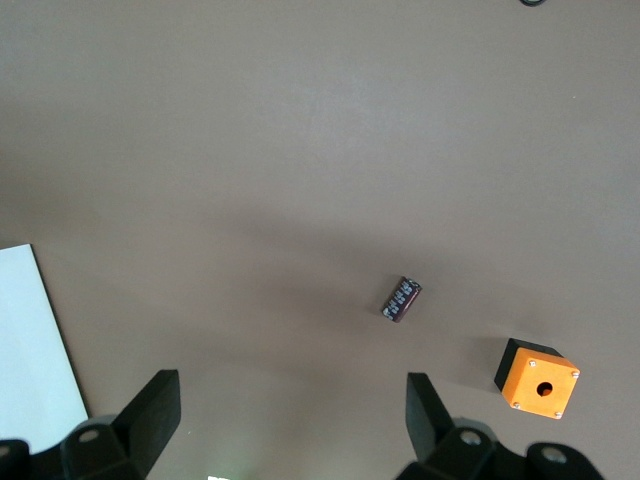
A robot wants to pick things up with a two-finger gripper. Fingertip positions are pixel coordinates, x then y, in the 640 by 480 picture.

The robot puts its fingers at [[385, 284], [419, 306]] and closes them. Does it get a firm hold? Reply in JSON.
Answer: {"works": true}

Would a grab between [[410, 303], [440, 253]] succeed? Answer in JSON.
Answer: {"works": false, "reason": "finger_hits_object"}

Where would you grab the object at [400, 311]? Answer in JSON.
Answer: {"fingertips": [[386, 289], [414, 306]]}

